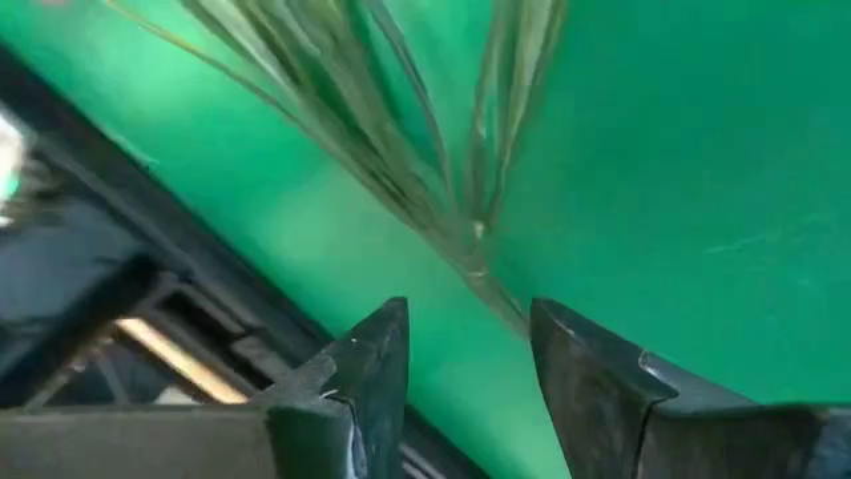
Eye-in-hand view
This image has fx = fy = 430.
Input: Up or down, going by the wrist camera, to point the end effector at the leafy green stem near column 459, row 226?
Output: Nudge it up.
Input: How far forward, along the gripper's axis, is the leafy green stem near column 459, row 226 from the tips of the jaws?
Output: Looks like 1.4 in.
